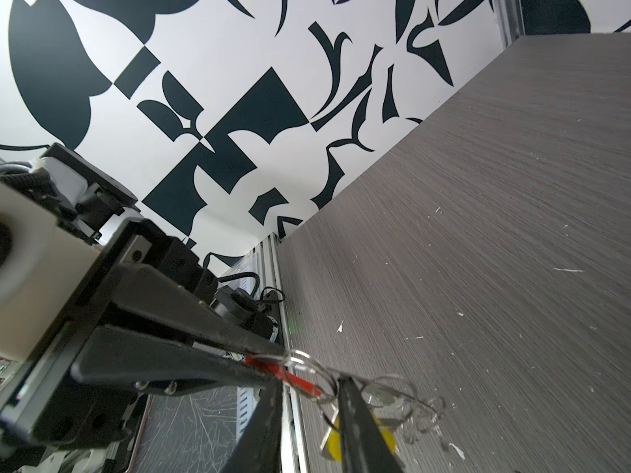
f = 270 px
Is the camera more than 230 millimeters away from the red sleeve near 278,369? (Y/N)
N.
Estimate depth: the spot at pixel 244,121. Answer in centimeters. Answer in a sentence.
The camera is separated from the spot at pixel 244,121 by 60.5 centimeters.
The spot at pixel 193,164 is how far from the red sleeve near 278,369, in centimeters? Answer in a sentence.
The spot at pixel 193,164 lies at a distance from the red sleeve near 278,369 of about 61.3 centimeters.
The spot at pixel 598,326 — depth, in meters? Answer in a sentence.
The distance between the lens and the spot at pixel 598,326 is 0.252 meters.
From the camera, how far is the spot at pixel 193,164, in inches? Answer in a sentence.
The z-distance from the camera to the spot at pixel 193,164 is 24.7 inches.
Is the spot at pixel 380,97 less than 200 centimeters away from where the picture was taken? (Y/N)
Y.
